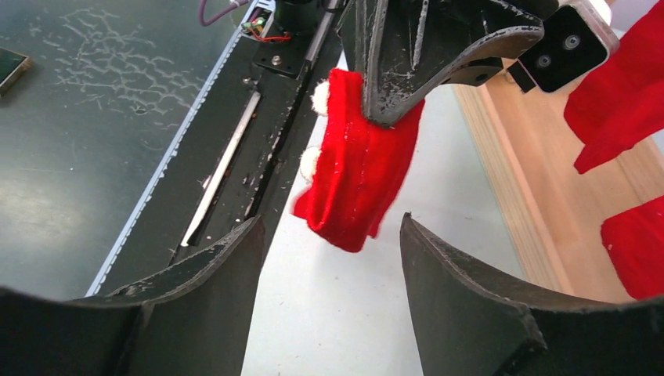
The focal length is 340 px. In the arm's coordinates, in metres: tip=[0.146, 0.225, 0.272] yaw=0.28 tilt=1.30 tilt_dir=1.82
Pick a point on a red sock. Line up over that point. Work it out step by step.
Red sock: at (367, 150)
Where the gripper would land: (331, 226)
Error right in the image ≈ 0.011 m
Error up in the image ≈ 0.025 m
Image right, in the arm's axes = (cos(yaw), sin(yaw)) = (cos(0.28), sin(0.28)) = (0.961, 0.276)
Image up, in the arm's axes = (-sin(yaw), cos(yaw)) = (-0.276, 0.961)
Move = error right * image right + error up * image up = 0.011 * (0.961, 0.276) + 0.025 * (-0.276, 0.961) = (0.004, 0.027) m
Target = tip + move = (0.146, 0.225) + (0.004, 0.027) = (0.150, 0.252) m
Distance to move = sqrt(0.004^2 + 0.027^2) = 0.027 m
Lined up to begin with (within 0.02 m)? 0.027 >= 0.02, so no
